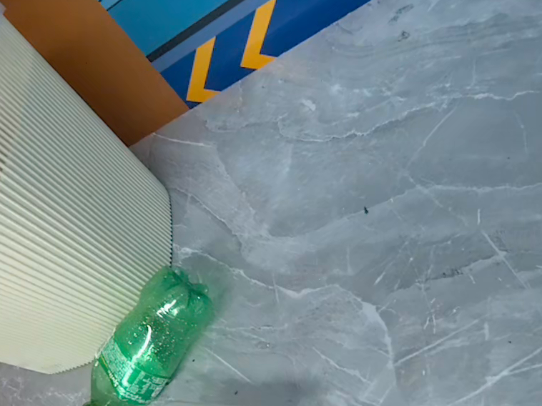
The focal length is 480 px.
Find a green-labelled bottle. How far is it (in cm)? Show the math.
Pixel: (166, 321)
Opposite edges: (110, 339), (169, 380)
Size in pixels = √((169 − 110)² + (380 − 339)²) = 72 px
Real size ≈ 5.8 cm
Depth = focal length × real size ÷ size in pixels = 480 × 5.8 ÷ 72 = 38.7 cm
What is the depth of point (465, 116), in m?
0.406
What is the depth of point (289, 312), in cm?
40.5
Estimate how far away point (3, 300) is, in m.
0.374
